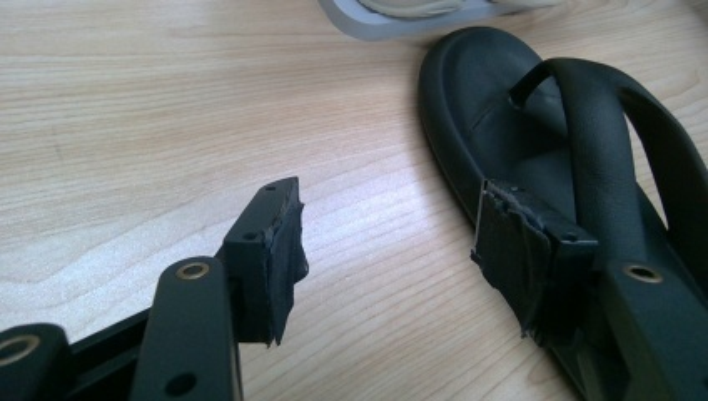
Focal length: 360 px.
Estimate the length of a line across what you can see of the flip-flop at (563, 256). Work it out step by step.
Actual size ≈ 15.1 cm
Edges: (563, 59), (563, 365)
Size in the image = 365 − 59 = 306 px
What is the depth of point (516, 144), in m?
0.21
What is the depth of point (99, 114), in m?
0.16
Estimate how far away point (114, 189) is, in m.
0.15
